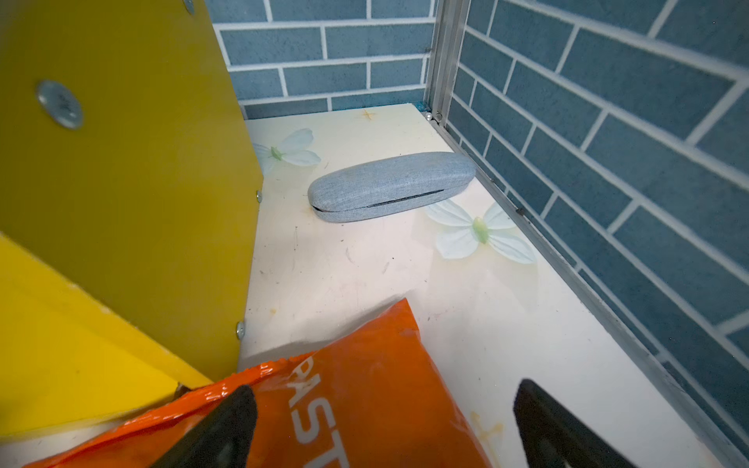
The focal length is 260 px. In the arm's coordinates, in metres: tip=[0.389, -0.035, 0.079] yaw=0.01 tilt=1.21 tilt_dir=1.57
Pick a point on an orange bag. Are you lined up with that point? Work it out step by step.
Orange bag: at (355, 403)
Where the gripper would land, going straight down: (375, 411)
Error right in the image ~ -0.009 m
Error up in the image ~ 0.002 m
Image right, in the arm's axes = (cos(yaw), sin(yaw)) = (cos(0.01), sin(0.01)) = (1.000, 0.010)
Image up, in the arm's axes = (-sin(yaw), cos(yaw)) = (-0.010, 1.000)
Move = error right * image right + error up * image up = -0.009 * (1.000, 0.010) + 0.002 * (-0.010, 1.000) = (-0.009, 0.002) m
New position = tip + move = (0.389, -0.035) + (-0.009, 0.002) = (0.380, -0.033) m
Distance to move = sqrt((-0.009)**2 + 0.002**2) = 0.009 m
Lined up (within 0.02 m)? 0.009 < 0.02, so yes
